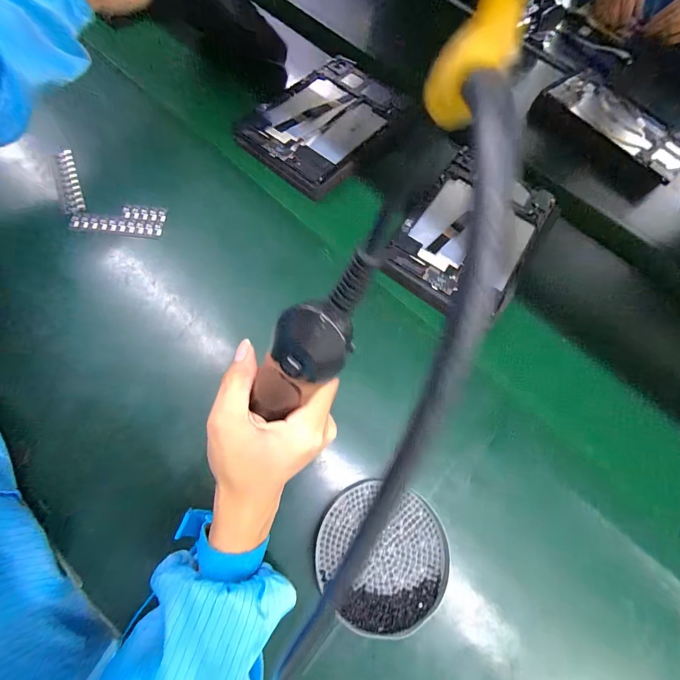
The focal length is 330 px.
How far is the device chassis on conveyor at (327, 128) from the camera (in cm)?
46.3
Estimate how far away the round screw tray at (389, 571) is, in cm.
29.0
